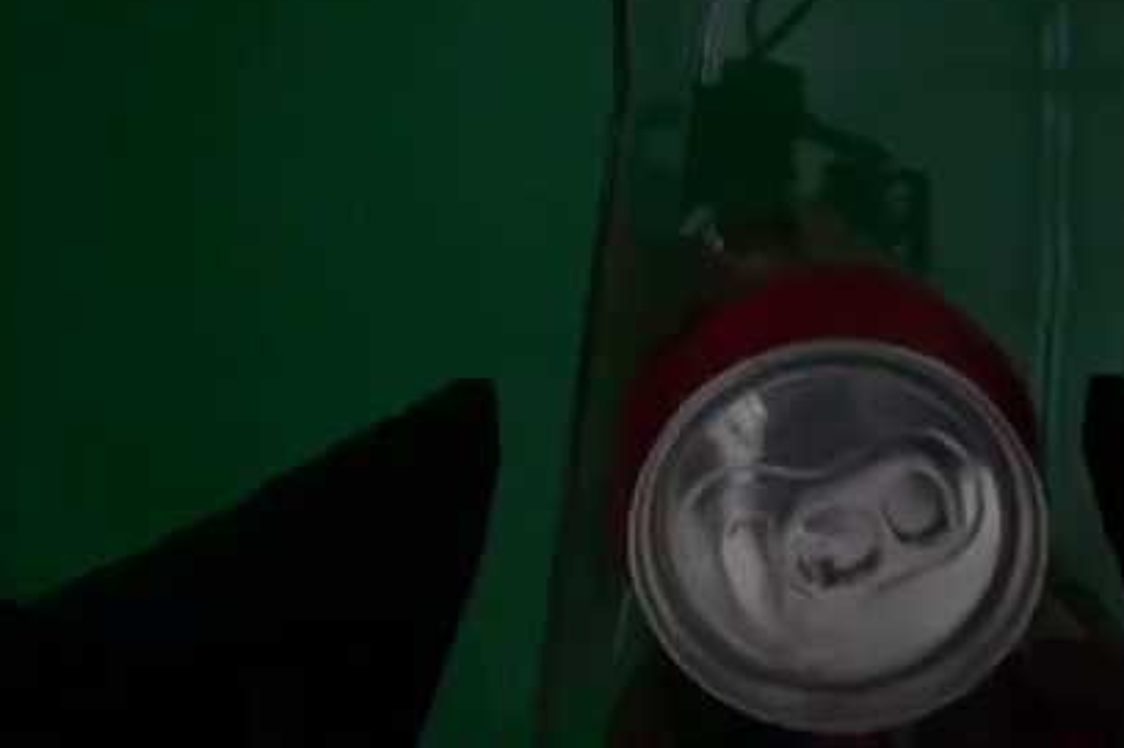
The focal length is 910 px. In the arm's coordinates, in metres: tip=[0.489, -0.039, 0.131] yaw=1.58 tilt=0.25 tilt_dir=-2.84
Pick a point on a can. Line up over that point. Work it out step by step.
Can: pixel (835, 514)
Where the gripper would land: (769, 395)
Gap right in the image ≈ 0.009 m
Gap up in the image ≈ -0.016 m
Image right, in the arm's axes = (cos(yaw), sin(yaw)) = (cos(1.58), sin(1.58)) = (-0.009, 1.000)
Image up, in the arm's axes = (-sin(yaw), cos(yaw)) = (-1.000, -0.009)
Move = gap right × image right + gap up × image up = 0.009 × (-0.009, 1.000) + (-0.016) × (-1.000, -0.009) = (0.016, 0.009) m
New position = tip + move = (0.489, -0.039) + (0.016, 0.009) = (0.505, -0.030) m
Distance to move = √(0.016² + 0.009²) = 0.018 m
Lined up before the move (within 0.02 m)? 0.018 < 0.02, so yes
